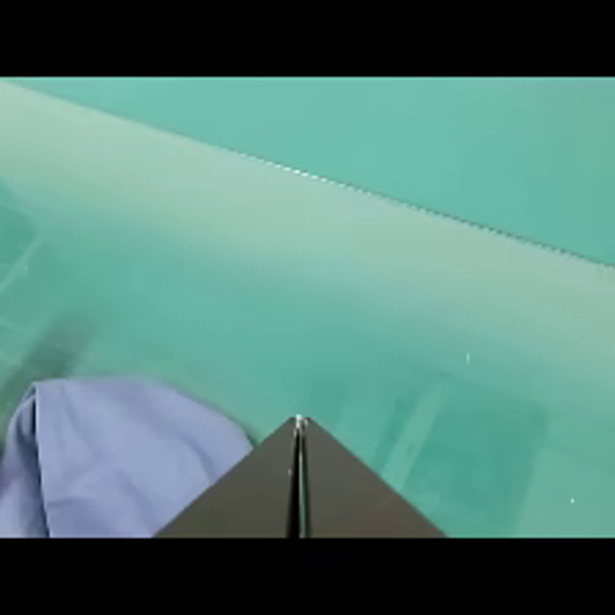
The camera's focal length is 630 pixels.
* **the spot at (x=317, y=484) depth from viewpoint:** 0.125 m
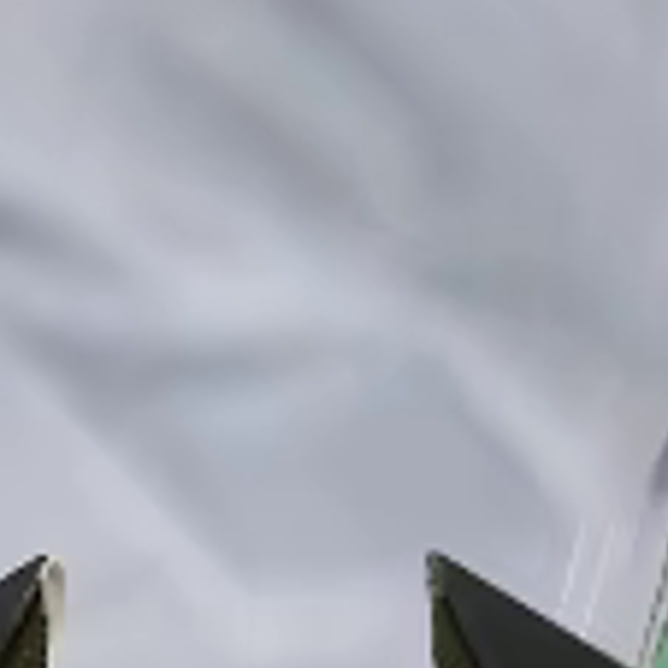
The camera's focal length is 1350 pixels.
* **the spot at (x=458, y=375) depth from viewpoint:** 0.322 m
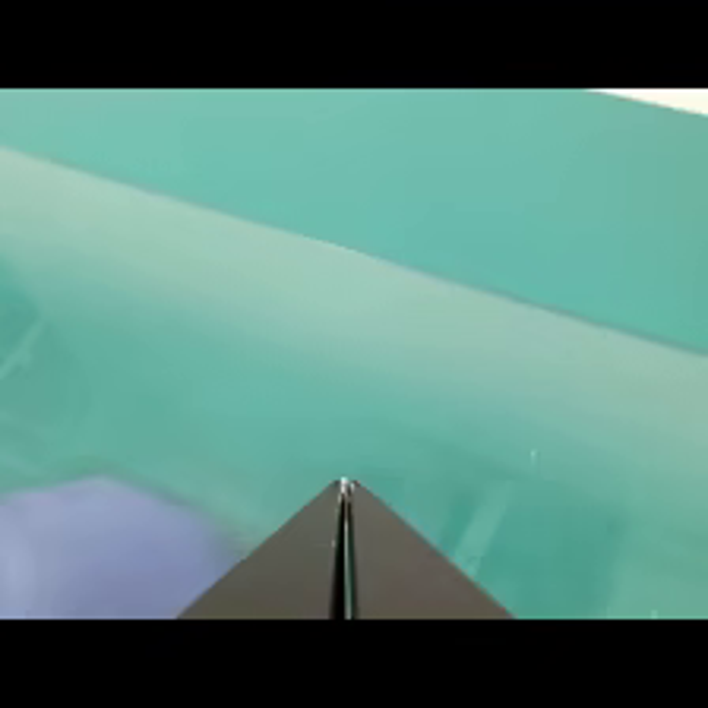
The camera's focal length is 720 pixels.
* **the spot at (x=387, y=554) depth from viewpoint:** 0.124 m
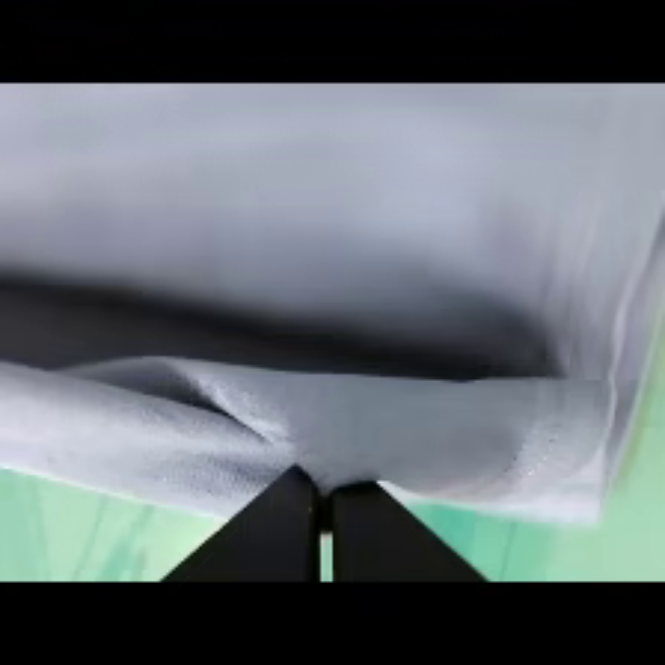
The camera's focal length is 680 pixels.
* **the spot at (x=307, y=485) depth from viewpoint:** 0.143 m
